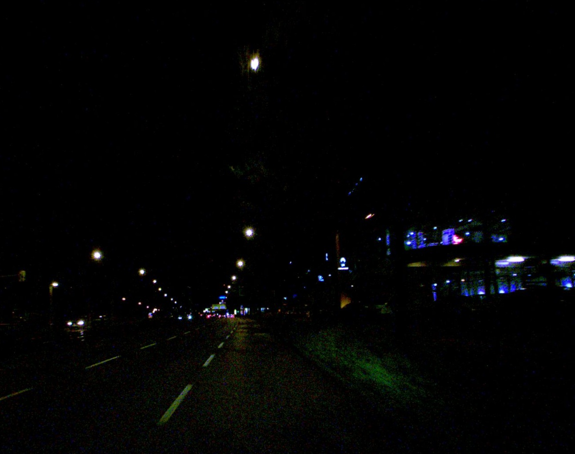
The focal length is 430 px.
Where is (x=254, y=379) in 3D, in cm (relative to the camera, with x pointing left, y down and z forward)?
(71, 321, 890)

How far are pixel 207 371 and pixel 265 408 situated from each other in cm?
431

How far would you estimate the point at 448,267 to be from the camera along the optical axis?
167 ft

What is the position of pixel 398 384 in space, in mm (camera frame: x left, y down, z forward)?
(-1640, 2287, 6326)

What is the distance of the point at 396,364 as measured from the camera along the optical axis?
773cm

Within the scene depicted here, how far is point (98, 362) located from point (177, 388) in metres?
5.06

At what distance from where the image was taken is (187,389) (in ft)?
25.5

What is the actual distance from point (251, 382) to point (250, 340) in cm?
1283

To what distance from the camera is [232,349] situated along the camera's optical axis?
52.2ft

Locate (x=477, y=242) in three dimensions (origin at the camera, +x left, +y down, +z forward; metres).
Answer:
(-15.88, 1.46, 39.00)

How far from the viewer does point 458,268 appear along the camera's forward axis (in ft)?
160

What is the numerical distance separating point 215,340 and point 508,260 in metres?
36.8

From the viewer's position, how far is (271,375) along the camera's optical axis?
9.41 m

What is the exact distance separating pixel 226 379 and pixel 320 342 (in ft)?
15.4

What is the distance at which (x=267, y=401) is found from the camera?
6.73 m

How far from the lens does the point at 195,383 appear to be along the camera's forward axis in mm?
8467

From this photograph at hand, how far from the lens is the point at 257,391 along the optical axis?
7665 millimetres
